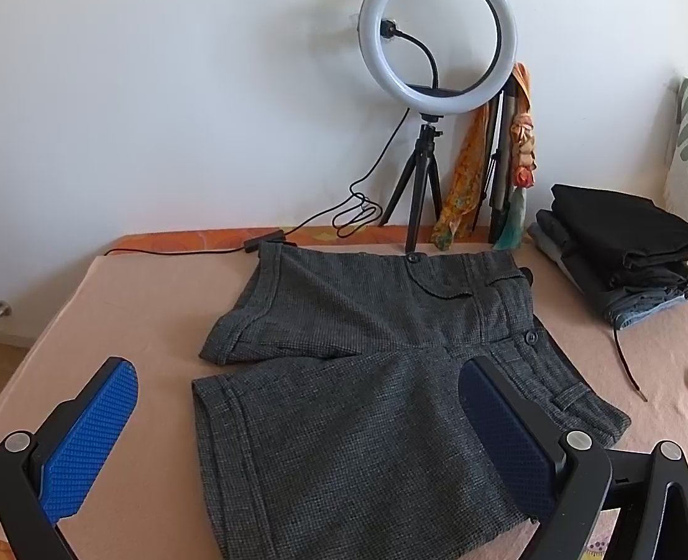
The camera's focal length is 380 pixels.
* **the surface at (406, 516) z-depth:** 24.5 cm
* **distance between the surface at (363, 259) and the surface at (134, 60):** 50.0 cm
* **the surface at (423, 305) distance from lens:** 46.7 cm
